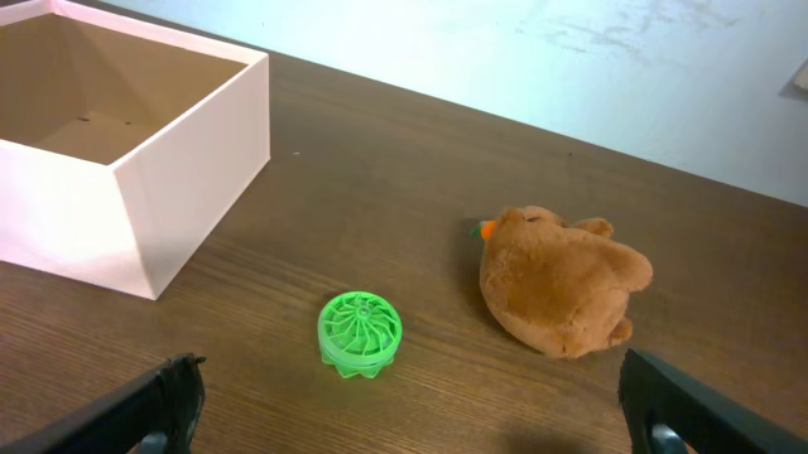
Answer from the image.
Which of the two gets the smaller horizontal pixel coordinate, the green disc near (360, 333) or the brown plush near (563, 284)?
The green disc

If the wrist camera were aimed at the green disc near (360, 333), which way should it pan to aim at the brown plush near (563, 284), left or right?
Right

